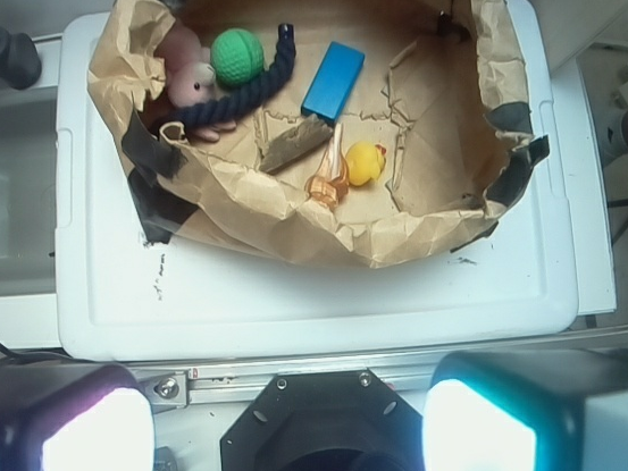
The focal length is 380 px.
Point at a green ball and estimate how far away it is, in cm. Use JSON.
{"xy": [239, 59], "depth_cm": 26.3}
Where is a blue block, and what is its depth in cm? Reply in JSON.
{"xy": [332, 85], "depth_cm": 28.8}
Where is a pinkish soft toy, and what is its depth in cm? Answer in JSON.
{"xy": [190, 73], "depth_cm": 26.1}
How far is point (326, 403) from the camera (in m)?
0.252
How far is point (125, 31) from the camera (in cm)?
19.6
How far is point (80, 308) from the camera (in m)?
0.293
